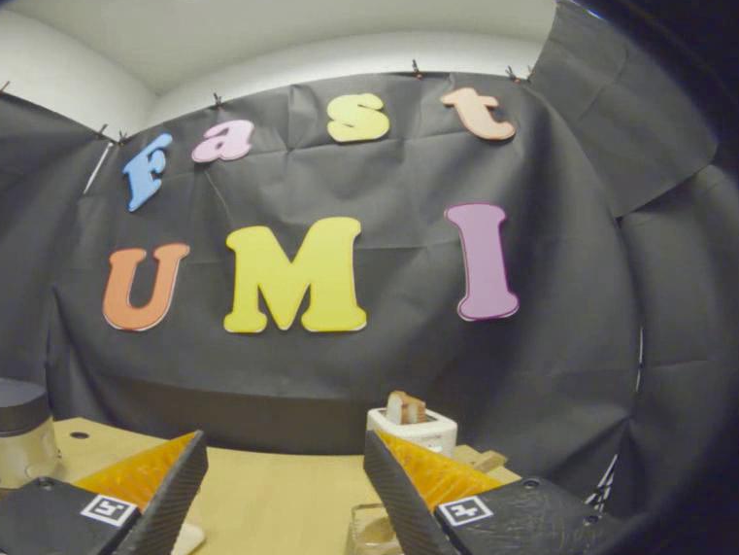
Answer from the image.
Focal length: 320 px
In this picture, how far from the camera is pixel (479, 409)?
67.2 cm.

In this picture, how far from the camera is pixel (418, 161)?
85.7 cm.

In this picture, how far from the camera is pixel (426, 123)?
90.9 cm.

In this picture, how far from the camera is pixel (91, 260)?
83.8 cm.

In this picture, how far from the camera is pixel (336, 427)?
65.7 cm.

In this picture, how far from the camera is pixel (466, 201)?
80.0 cm.

